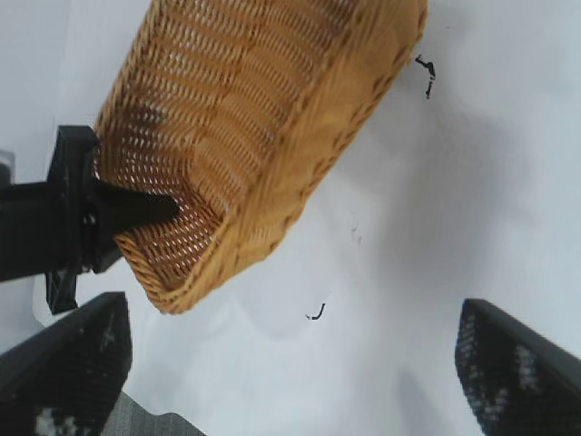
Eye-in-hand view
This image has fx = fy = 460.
Query: So how far away from us is the point at (566, 182) in this picture?
Result: 27.9 cm.
Query: Say the depth of the point at (361, 355).
Result: 35.3 cm.
Query: Please tell me the depth of the point at (500, 341) as seen from the camera.
Result: 10.0 cm.
